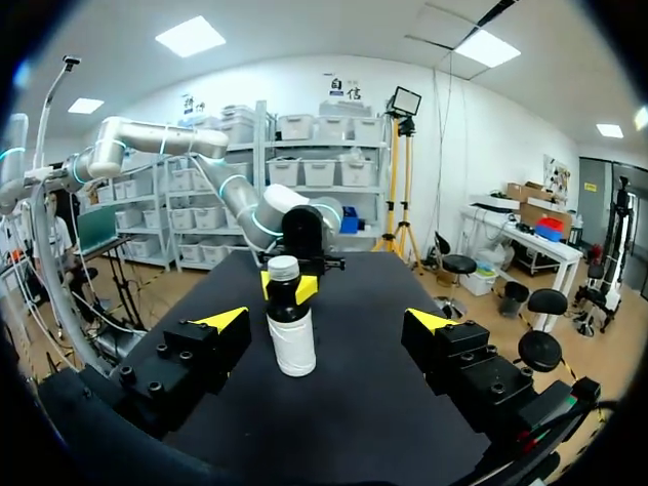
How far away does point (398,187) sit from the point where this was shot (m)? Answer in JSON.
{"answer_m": 2.255}

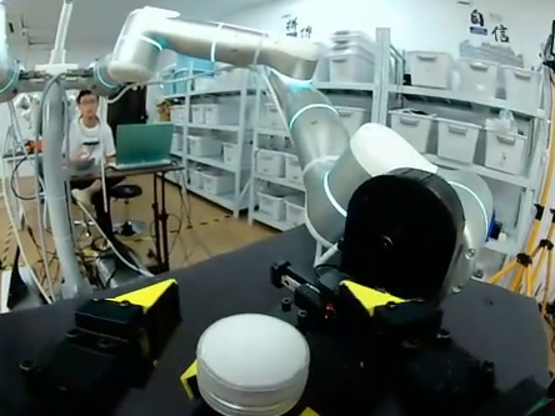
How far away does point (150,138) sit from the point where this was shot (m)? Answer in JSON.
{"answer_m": 1.332}

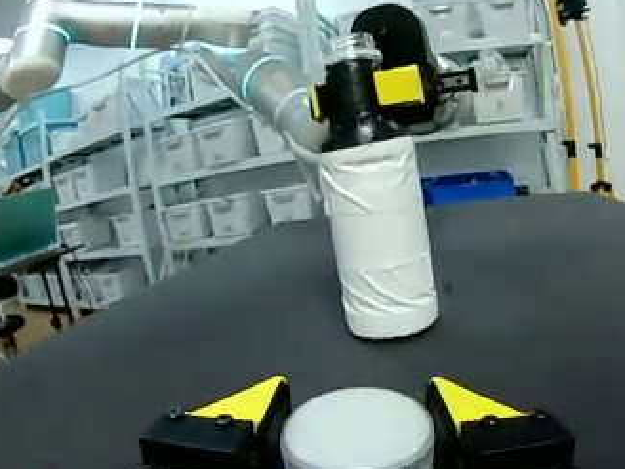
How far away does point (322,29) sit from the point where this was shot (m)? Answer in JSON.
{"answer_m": 1.990}

